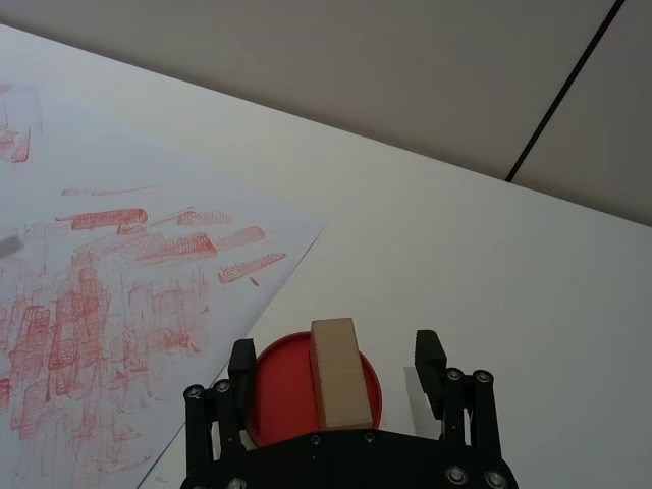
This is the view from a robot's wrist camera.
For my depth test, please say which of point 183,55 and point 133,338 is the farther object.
point 183,55
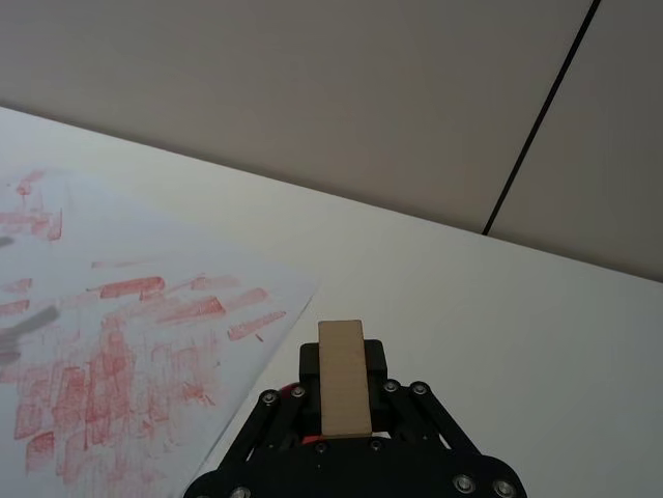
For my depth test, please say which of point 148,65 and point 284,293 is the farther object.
point 148,65
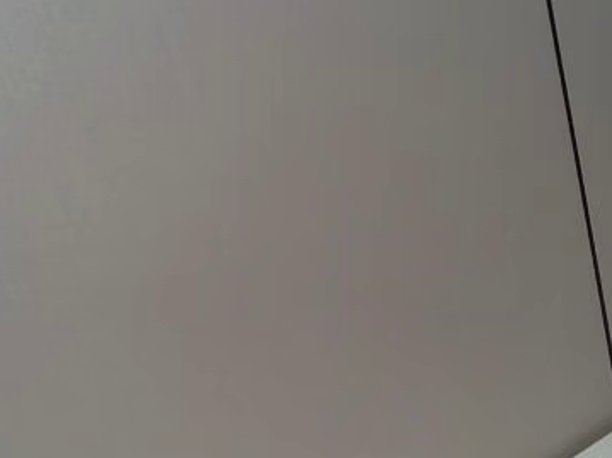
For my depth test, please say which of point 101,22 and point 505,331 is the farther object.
point 505,331
